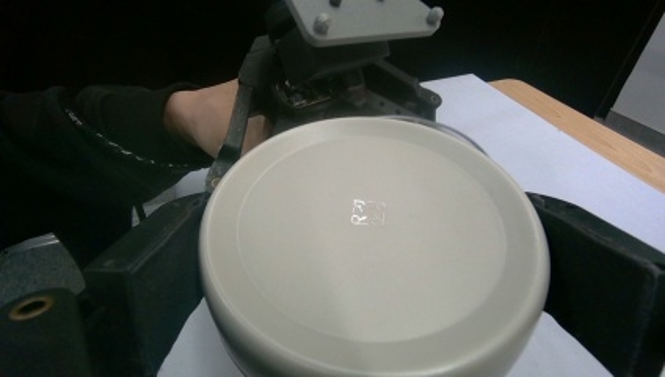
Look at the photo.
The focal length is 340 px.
Check if the spot at pixel x=457, y=347 is closer to camera than the spot at pixel x=287, y=63. Return a boolean.

True

the spot at pixel x=69, y=134 vs the spot at pixel x=308, y=341, which is further away

The spot at pixel x=69, y=134

Depth-wise, which is further back, the spot at pixel x=610, y=96 or the spot at pixel x=414, y=91?

The spot at pixel x=610, y=96

What's the depth of the spot at pixel x=532, y=52 in this frame?

Around 113.9 centimetres

